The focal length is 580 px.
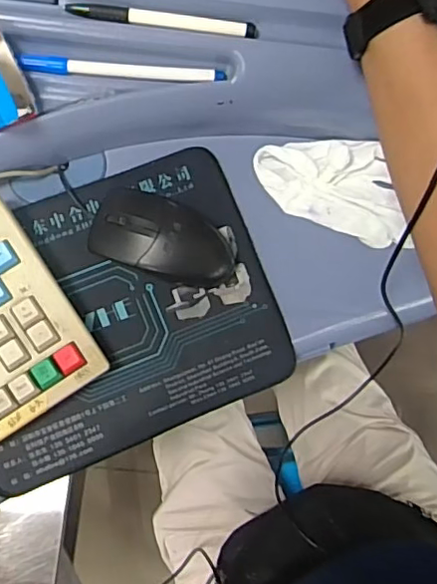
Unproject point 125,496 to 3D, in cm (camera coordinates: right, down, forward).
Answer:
(-18.4, 40.7, 112.0)

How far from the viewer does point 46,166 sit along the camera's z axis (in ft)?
1.493

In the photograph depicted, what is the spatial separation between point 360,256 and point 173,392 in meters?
0.185

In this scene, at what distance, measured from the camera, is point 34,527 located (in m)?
0.508

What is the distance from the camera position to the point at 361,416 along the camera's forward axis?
0.670 m

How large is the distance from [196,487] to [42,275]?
0.329m

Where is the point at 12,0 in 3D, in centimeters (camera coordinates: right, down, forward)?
(-14.3, -20.1, 40.1)

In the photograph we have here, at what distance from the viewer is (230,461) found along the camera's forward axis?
0.651m

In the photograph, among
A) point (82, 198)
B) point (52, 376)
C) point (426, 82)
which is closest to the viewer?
point (426, 82)

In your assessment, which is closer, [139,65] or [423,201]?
[423,201]

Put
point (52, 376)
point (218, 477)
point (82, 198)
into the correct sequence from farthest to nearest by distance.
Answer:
point (218, 477)
point (82, 198)
point (52, 376)

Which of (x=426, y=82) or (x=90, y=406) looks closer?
(x=426, y=82)

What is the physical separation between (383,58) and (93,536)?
1014 mm

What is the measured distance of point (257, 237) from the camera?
0.470m

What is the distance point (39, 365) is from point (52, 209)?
124 millimetres

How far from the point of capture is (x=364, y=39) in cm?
37.7

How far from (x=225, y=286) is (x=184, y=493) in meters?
0.283

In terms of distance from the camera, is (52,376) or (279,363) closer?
(52,376)

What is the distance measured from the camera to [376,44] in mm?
372

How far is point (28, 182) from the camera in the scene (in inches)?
17.75

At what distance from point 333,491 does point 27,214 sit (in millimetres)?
403

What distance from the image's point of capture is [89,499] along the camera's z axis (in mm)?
1116

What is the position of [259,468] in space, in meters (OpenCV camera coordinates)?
(0.048, 0.210, 0.680)
